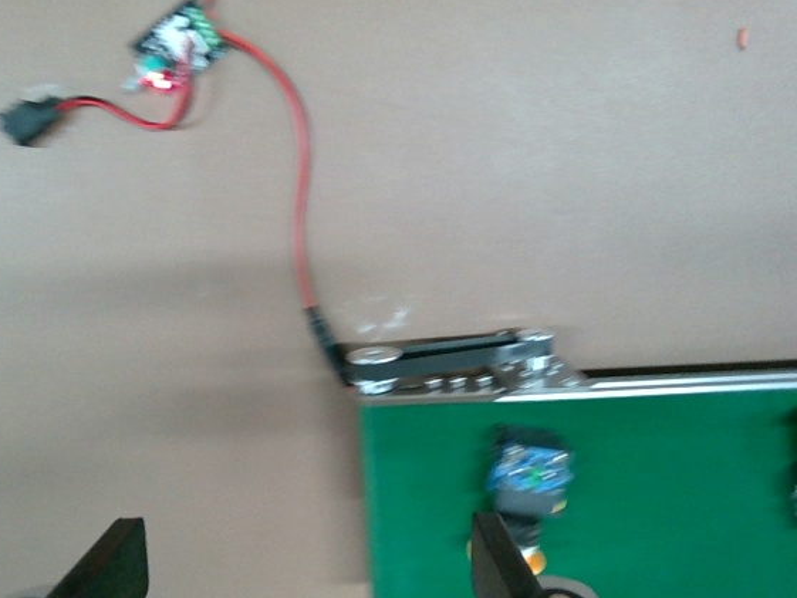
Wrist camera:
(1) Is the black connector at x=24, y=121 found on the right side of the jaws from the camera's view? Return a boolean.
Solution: false
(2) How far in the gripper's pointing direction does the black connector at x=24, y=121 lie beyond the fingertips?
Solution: around 18.8 cm
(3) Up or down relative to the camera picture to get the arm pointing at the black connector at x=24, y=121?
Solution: up
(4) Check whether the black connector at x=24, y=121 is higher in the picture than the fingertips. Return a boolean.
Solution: true
